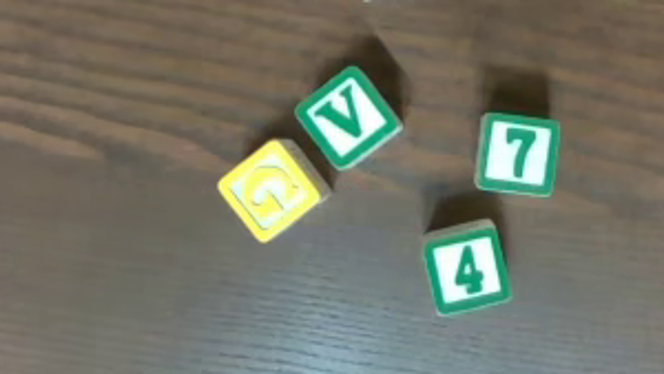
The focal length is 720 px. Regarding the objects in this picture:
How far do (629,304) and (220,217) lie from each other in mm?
181

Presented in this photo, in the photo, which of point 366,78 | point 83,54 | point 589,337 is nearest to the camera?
point 366,78

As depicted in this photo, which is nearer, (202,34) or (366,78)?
(366,78)

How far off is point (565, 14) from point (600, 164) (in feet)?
0.218

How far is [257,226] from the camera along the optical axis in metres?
0.290

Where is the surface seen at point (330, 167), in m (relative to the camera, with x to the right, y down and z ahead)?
(0.001, -0.009, 0.314)

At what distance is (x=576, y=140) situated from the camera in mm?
297

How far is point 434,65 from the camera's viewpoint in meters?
0.305

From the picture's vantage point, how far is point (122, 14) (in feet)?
1.067

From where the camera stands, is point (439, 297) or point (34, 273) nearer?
point (439, 297)

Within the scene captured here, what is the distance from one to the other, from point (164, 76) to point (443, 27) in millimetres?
122

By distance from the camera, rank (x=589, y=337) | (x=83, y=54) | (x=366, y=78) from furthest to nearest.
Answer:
1. (x=83, y=54)
2. (x=589, y=337)
3. (x=366, y=78)

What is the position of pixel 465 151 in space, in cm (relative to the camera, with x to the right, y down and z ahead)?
(5.8, -1.5, 30.5)

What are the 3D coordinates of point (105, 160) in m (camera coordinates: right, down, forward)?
(-0.095, -0.012, 0.330)

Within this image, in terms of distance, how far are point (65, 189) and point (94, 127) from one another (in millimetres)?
30

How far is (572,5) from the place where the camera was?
0.294 metres

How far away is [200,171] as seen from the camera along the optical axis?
12.74 inches

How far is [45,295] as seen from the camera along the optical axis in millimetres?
338

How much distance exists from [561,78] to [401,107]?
70 mm

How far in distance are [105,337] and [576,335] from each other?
205 mm

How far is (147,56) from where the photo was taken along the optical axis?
1.064 feet

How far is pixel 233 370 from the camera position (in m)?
0.326

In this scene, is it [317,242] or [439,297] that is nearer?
[439,297]
